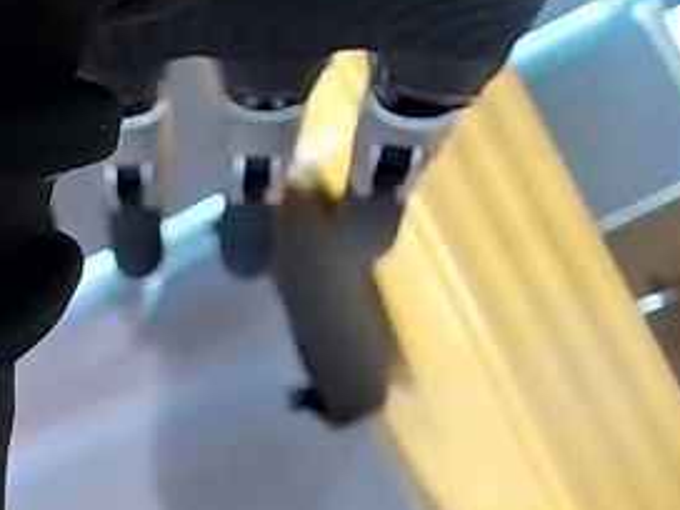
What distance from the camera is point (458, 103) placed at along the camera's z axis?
0.139 meters

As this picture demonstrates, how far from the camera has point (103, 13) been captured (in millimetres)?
70

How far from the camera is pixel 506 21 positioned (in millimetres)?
106

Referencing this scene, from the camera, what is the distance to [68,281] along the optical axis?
2.82 inches

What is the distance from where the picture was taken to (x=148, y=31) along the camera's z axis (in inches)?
3.60

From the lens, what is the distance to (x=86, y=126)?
0.066 m

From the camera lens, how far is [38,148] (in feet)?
0.200
